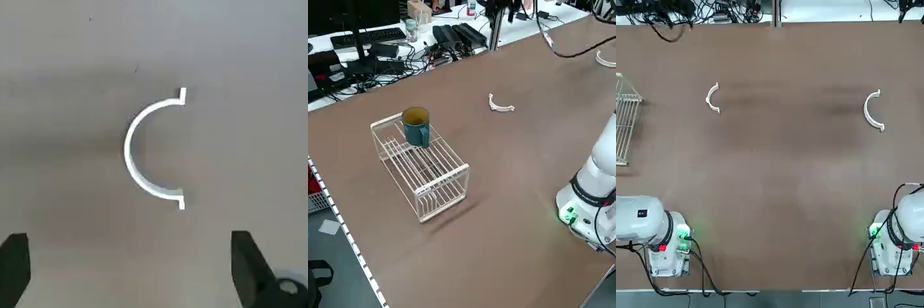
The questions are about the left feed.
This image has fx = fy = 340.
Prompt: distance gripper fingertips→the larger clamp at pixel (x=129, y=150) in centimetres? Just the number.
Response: 38.4

